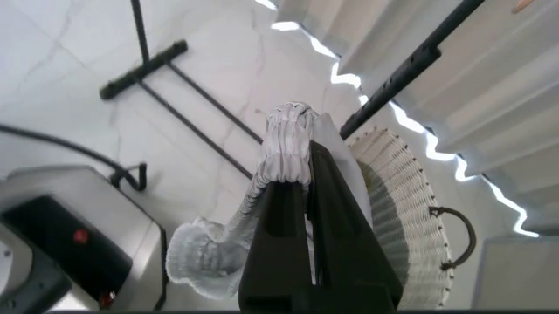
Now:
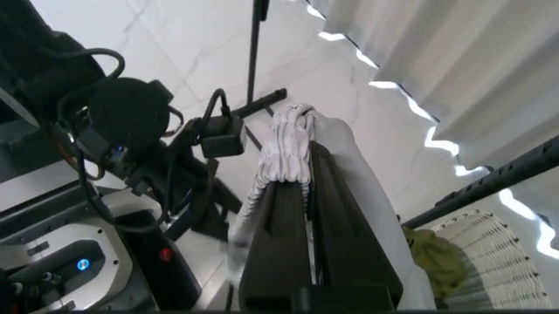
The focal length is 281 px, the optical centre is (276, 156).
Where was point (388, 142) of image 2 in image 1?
[298, 83]
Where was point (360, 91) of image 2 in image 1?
[263, 35]
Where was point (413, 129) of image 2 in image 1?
[318, 67]
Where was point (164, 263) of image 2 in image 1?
[81, 245]
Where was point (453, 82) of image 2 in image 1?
[347, 16]
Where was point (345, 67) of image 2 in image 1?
[245, 11]
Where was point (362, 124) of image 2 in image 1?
[271, 68]
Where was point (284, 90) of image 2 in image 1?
[183, 41]
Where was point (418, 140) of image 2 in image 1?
[325, 78]
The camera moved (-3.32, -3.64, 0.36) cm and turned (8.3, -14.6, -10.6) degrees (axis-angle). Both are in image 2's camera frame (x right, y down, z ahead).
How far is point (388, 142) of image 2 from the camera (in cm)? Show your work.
In image 1: (298, 83)
Lens distortion: small
With the camera's turn undone = (298, 83) rotated by (-8.3, 14.6, 10.6) degrees = (381, 134)
Disparity in y = 134 - 142 = -8 px, too small to triangulate
Depth ≈ 124.5 cm
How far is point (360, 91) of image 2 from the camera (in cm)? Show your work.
In image 1: (263, 35)
Lens distortion: small
With the camera's turn undone = (263, 35) rotated by (-8.3, 14.6, 10.6) degrees = (353, 84)
Disparity in x = 353 - 360 = -7 px, too small to triangulate
Depth ≈ 137.4 cm
